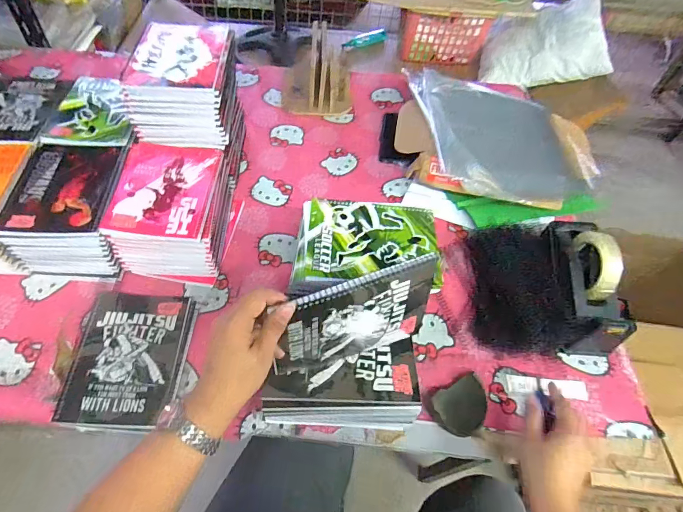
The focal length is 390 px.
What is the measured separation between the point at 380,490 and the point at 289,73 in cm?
120.8

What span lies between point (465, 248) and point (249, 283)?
1.295ft

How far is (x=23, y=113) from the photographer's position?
0.673 meters

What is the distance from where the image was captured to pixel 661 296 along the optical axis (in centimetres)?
134.8

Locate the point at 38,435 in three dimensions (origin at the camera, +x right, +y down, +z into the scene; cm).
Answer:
(-89.3, 52.9, 106.7)

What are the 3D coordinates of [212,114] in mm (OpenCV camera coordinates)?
(-219, -238, 638)

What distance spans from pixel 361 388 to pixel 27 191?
0.595 meters

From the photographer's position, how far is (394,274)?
16.83 inches

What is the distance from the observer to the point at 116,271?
62.1 cm

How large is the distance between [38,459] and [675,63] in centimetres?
317.3

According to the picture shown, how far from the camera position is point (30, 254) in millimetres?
579

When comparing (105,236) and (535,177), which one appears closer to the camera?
(105,236)

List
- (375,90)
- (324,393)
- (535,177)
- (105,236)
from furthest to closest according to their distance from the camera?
(375,90), (535,177), (105,236), (324,393)

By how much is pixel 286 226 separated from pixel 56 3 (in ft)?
3.937

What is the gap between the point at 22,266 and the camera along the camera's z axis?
60.8cm

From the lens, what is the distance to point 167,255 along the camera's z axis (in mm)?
592

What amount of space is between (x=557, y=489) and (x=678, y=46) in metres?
2.573

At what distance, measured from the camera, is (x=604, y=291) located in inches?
24.25

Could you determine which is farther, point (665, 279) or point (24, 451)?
point (665, 279)

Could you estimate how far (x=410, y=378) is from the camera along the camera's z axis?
1.664 feet

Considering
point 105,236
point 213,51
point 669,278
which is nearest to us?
point 105,236

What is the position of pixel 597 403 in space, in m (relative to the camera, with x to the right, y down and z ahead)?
(0.375, 0.218, 0.615)

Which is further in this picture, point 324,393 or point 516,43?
point 516,43
